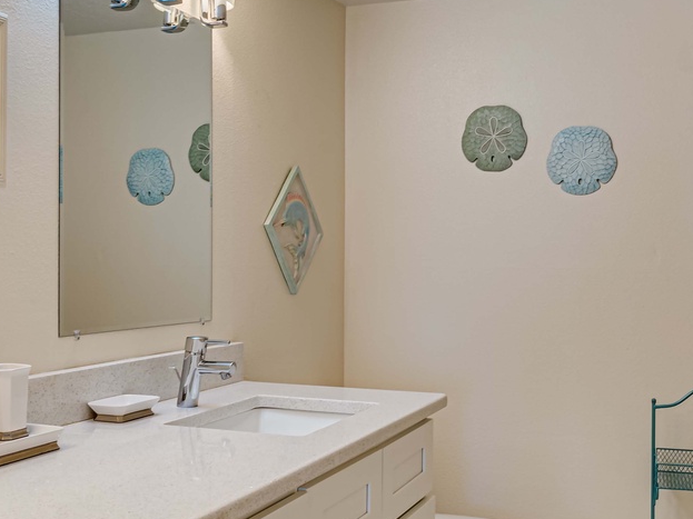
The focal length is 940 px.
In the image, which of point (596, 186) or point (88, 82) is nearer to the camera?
point (88, 82)

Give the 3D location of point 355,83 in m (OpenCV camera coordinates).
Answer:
(0.03, -0.65, 3.46)

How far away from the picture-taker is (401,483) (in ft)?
7.07

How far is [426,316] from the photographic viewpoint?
3.37 metres

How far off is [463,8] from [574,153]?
649mm

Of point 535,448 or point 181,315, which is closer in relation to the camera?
point 181,315

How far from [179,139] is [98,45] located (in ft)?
1.27

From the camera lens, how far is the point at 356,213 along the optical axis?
136 inches

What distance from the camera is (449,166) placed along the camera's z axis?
333 cm

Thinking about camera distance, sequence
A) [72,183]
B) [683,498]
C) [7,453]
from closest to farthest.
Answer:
1. [7,453]
2. [72,183]
3. [683,498]

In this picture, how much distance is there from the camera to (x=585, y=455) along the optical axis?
10.4 ft

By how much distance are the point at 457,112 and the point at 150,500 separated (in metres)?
2.26

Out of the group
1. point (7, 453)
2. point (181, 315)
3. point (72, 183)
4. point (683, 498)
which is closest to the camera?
point (7, 453)

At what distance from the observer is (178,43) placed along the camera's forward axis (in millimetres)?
2391

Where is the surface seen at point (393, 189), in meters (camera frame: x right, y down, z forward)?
(0.17, -0.25, 3.41)

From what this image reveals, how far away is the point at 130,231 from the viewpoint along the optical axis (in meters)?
2.22

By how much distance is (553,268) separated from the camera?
3197 millimetres

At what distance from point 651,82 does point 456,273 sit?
90 cm

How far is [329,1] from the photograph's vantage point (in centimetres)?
333

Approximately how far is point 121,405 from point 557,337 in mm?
1683

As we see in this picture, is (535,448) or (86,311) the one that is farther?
(535,448)

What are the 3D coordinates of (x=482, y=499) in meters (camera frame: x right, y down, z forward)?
(0.47, 0.83, 3.29)

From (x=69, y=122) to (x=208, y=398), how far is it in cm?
78
